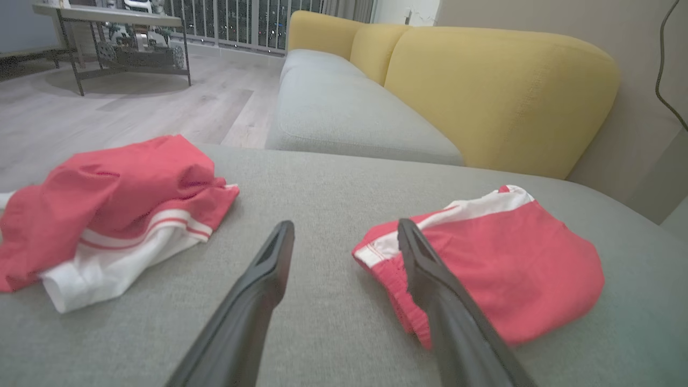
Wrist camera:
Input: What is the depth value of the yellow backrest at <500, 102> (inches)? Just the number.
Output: 27.0
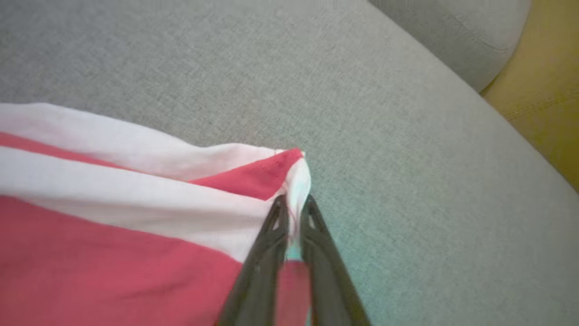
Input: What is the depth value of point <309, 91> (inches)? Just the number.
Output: 7.4
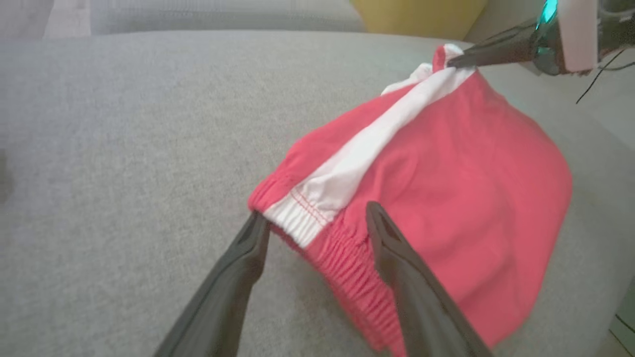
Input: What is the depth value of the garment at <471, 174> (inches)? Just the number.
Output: 6.4
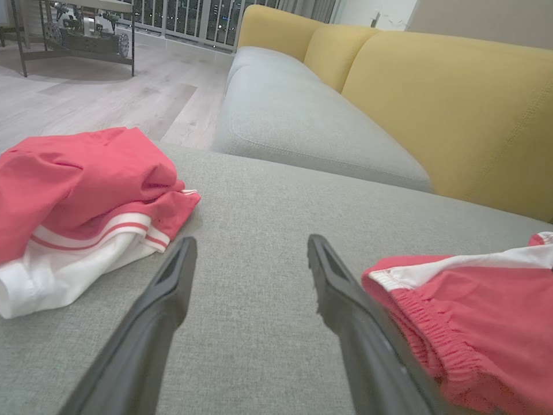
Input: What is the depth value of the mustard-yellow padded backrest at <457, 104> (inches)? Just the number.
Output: 29.8
